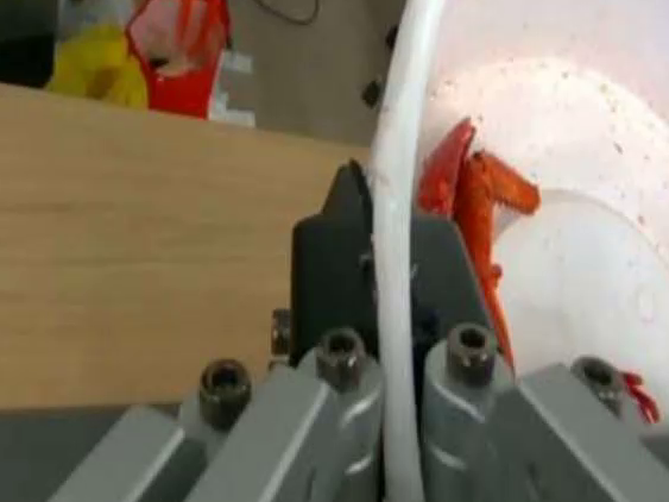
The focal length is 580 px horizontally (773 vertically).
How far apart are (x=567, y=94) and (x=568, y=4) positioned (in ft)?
0.096

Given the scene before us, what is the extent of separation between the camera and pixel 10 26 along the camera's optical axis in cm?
76.7

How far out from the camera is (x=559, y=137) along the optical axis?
0.240 m

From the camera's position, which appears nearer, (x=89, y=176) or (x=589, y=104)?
(x=589, y=104)

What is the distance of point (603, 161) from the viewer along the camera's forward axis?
0.244 m

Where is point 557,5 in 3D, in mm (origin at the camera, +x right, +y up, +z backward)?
(87, 72, -224)

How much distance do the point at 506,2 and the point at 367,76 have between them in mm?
2121

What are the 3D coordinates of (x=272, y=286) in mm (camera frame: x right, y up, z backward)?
(-65, -27, -609)

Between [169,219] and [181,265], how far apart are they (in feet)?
0.141

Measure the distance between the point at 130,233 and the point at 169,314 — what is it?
75 millimetres

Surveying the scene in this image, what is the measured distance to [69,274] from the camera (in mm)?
510

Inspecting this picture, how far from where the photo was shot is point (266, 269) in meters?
0.615

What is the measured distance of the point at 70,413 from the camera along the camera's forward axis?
0.460m

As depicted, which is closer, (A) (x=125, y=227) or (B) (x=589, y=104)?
(B) (x=589, y=104)

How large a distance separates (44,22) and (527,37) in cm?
77.9

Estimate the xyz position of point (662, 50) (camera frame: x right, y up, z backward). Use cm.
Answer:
(13.6, 6.3, -24.1)

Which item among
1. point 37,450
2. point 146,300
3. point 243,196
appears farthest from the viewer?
point 243,196

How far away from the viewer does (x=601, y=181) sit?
0.798 feet

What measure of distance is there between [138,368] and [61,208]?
0.141 meters

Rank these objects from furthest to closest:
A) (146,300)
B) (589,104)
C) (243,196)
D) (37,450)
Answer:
(243,196)
(146,300)
(37,450)
(589,104)

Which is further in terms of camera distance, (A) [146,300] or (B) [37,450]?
(A) [146,300]

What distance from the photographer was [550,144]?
0.783 ft

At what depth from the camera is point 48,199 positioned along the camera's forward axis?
1.743 feet
